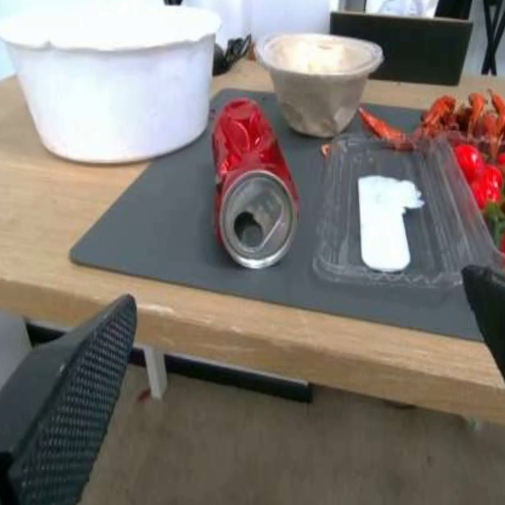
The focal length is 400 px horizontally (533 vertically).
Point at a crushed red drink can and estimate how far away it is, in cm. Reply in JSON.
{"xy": [257, 201], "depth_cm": 26.8}
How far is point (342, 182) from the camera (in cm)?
36.7
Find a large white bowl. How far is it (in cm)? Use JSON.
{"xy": [114, 79], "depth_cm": 35.7}
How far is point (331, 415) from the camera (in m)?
1.148
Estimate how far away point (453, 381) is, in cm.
21.6
